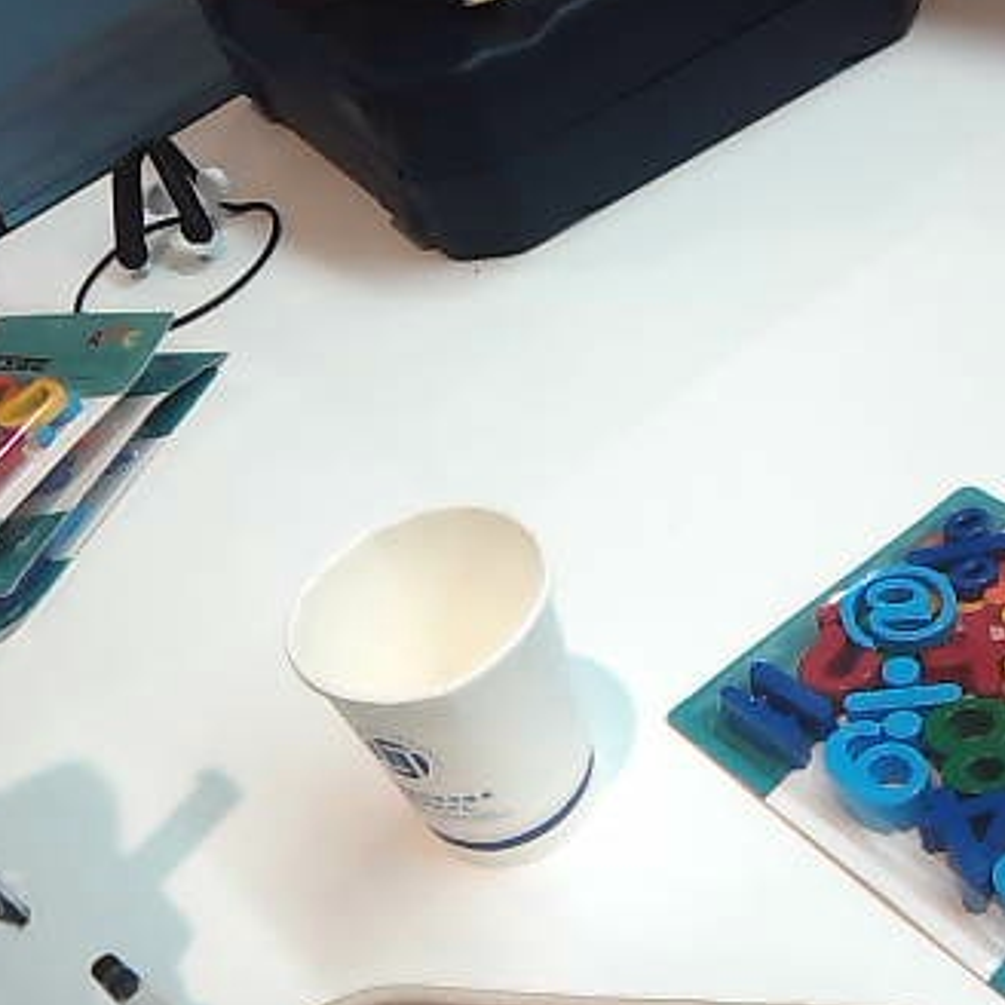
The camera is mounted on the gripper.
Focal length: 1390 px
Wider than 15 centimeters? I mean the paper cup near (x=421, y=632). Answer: no
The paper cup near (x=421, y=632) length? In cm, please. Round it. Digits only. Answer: 9
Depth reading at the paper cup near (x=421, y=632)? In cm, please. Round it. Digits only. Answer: 40
